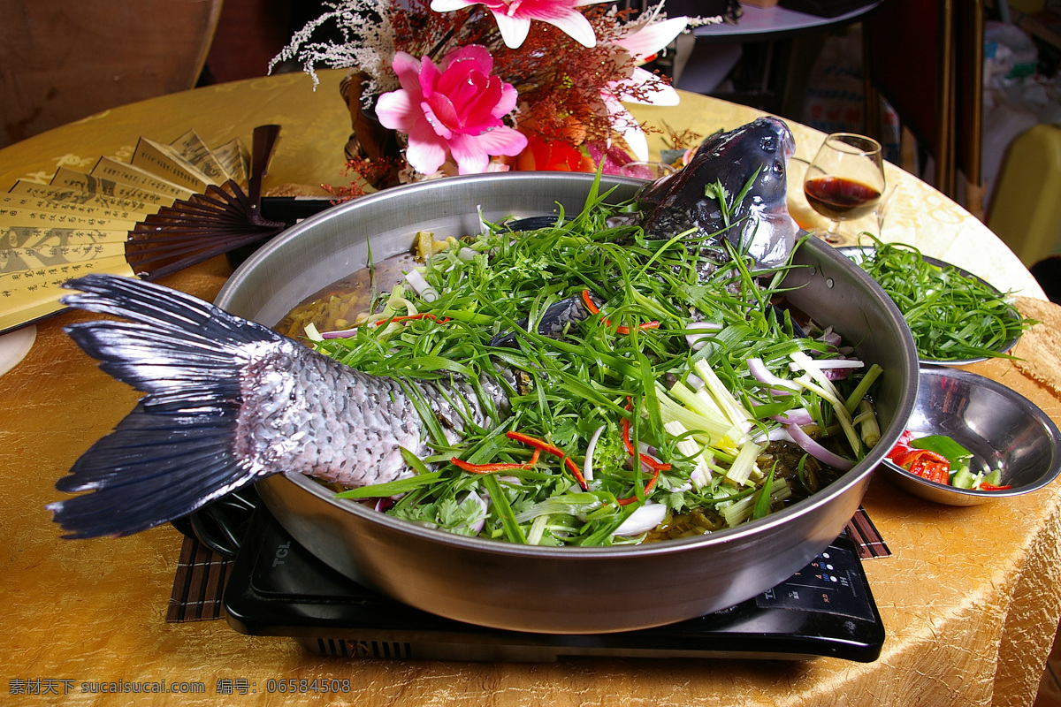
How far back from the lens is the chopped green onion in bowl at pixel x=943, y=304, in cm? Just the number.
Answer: 56.5
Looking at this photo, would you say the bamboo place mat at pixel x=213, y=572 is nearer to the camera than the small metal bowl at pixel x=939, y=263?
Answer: yes
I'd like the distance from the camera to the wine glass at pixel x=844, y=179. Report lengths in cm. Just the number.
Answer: 67.6
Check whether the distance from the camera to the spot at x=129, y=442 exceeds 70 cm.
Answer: no
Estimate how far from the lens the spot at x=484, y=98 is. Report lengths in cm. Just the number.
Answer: 56.3
